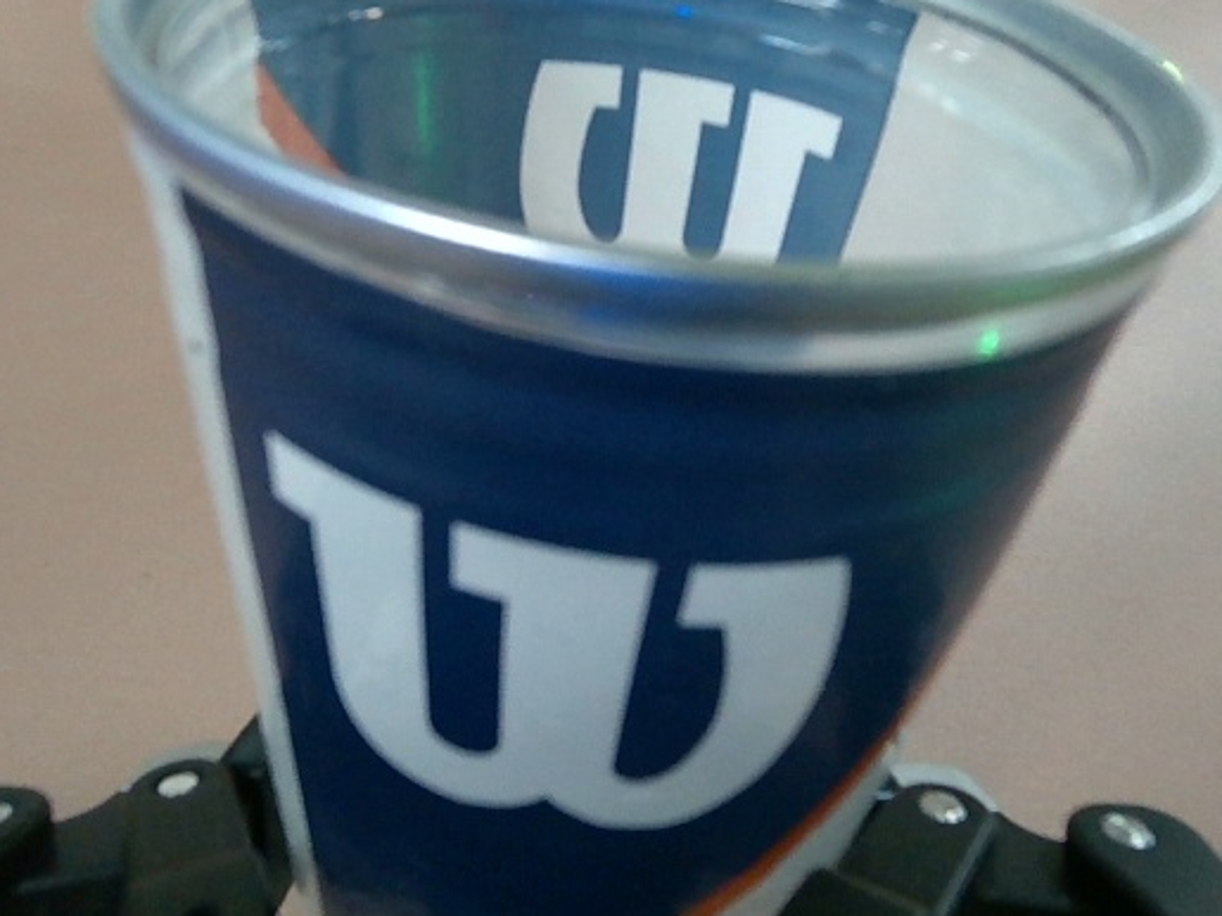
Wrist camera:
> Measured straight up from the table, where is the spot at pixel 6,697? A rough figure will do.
approximately 0 cm
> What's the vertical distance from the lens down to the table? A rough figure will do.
approximately 24 cm
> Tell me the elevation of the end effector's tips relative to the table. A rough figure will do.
approximately 8 cm
